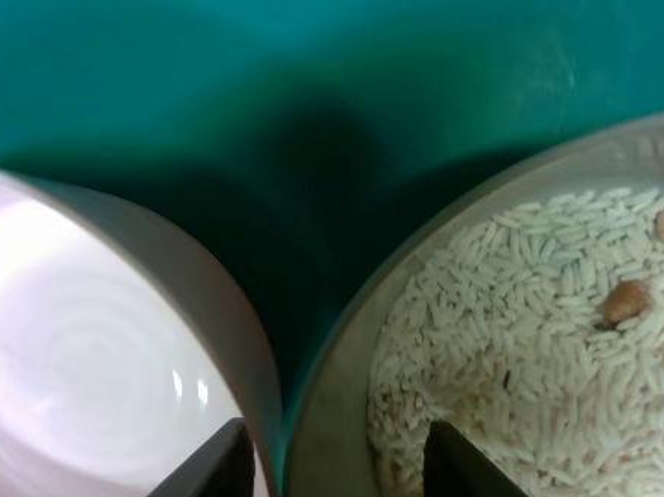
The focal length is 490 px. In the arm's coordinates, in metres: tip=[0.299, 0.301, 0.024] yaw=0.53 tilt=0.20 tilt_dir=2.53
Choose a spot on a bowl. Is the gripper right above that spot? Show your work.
Bowl: at (65, 352)
Spot straight below the gripper: (342, 403)
Error right in the image ≈ -0.070 m
Error up in the image ≈ 0.006 m
Image right, in the arm's axes = (cos(yaw), sin(yaw)) = (cos(0.53), sin(0.53)) = (0.863, 0.506)
Image up, in the arm's axes = (-sin(yaw), cos(yaw)) = (-0.506, 0.863)
Move = error right × image right + error up × image up = -0.070 × (0.863, 0.506) + 0.006 × (-0.506, 0.863) = (-0.063, -0.030) m
Target = tip + move = (0.299, 0.301) + (-0.063, -0.030) = (0.236, 0.271) m
Distance to move = √((-0.063)² + (-0.030)²) = 0.070 m
Lined up (within 0.02 m)? 0.070 ≥ 0.02, so no
